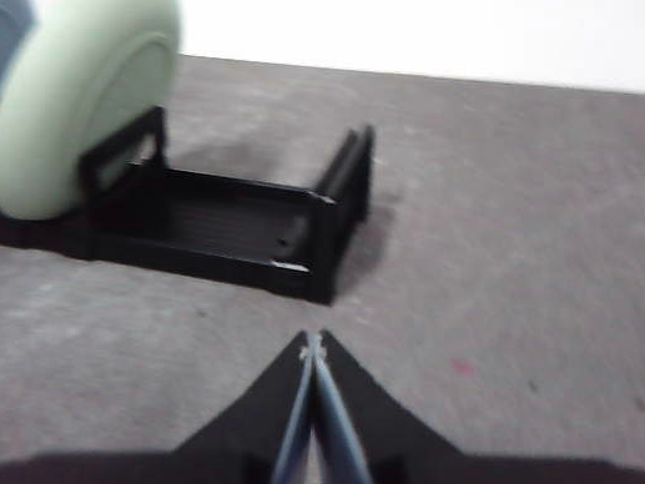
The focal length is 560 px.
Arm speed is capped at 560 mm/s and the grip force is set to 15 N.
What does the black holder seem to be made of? Probably plastic or painted metal
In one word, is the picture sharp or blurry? Blurry
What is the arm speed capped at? 560 mm/s
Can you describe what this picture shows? A black rack holding a rounded pale green object stands on a mottled grey surface, with the gripper's dark fingers at the bottom of the view.
Depth estimate for the surface at column 49, row 151, please. (Unit: mm) No need to be exact. Reply in plain English. Roughly 328 mm.
